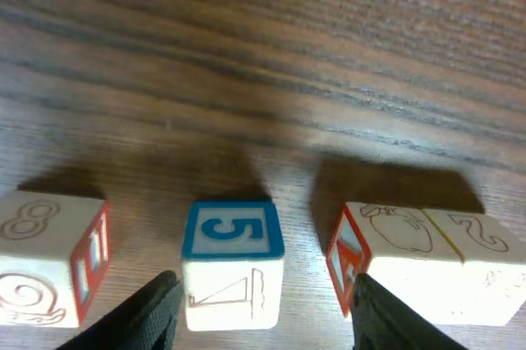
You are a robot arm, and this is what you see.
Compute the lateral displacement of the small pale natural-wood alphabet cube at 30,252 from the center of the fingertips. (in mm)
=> 62 to the left
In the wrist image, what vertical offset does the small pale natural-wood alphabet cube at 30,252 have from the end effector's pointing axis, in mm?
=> 16 up
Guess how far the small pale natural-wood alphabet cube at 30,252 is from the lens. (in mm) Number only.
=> 85
